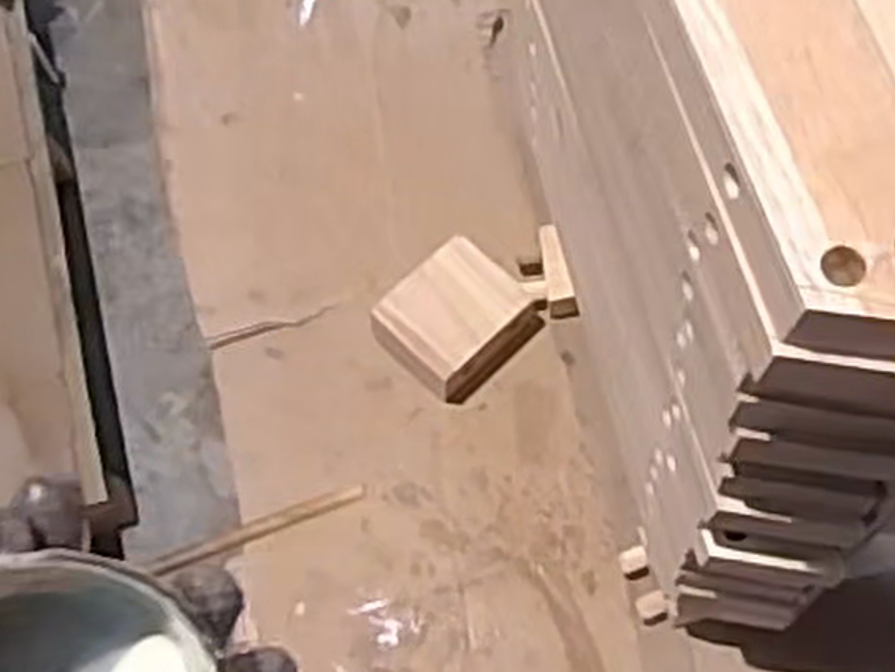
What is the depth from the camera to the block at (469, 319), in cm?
60.7
